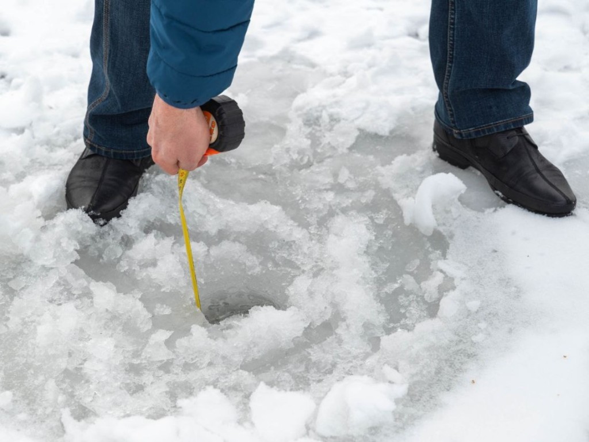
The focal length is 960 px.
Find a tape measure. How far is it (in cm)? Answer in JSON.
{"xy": [220, 143], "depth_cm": 134.5}
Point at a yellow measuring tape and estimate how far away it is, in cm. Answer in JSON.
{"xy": [187, 237], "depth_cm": 144.3}
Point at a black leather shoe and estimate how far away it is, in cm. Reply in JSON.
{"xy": [510, 169], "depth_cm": 164.1}
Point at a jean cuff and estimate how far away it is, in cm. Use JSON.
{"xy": [487, 126], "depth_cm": 166.4}
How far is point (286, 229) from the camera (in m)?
1.611
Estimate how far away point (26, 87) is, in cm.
186.6
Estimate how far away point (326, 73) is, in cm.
201.4
